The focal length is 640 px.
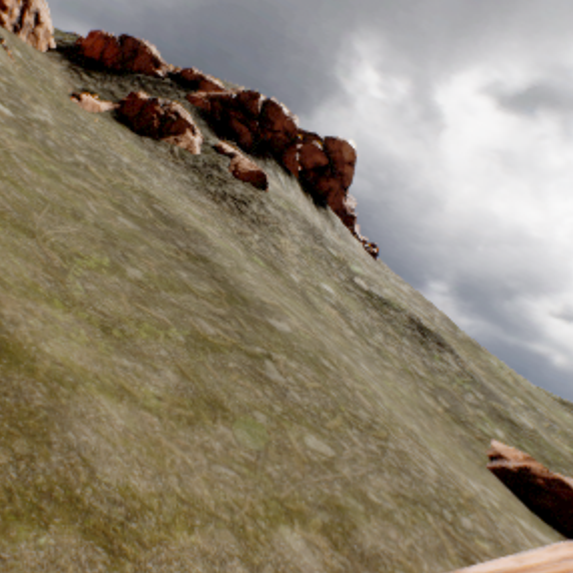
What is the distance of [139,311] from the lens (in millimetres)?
18034

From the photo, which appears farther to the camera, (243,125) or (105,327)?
(243,125)

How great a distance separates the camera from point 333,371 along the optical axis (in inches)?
919

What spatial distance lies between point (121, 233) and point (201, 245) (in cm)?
563

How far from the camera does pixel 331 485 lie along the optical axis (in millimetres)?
16119

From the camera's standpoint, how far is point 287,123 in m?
54.2

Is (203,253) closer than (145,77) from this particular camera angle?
Yes

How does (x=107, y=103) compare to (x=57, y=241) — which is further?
(x=107, y=103)

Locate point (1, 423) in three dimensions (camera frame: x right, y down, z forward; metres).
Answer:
(-4.48, 2.11, 9.81)

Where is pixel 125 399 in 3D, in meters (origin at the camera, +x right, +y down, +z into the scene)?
(-3.40, 2.31, 13.28)

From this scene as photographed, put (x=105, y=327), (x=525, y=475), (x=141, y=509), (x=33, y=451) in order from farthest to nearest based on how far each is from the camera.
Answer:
(x=525, y=475) > (x=105, y=327) > (x=141, y=509) > (x=33, y=451)

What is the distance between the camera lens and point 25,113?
27.8 m

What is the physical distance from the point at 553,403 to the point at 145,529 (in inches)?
2319

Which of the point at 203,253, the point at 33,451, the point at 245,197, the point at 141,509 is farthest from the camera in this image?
the point at 245,197

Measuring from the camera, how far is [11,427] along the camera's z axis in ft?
32.5

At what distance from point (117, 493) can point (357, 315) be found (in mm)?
28540

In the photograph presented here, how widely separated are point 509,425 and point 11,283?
32.0m

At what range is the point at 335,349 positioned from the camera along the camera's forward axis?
26551mm

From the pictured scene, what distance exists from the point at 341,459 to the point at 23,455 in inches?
390

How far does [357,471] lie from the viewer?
17.8 metres

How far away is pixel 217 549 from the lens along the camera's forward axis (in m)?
11.2

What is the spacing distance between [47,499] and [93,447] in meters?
1.56

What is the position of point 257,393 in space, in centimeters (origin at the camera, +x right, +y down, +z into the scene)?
(-90, 291, 1810)
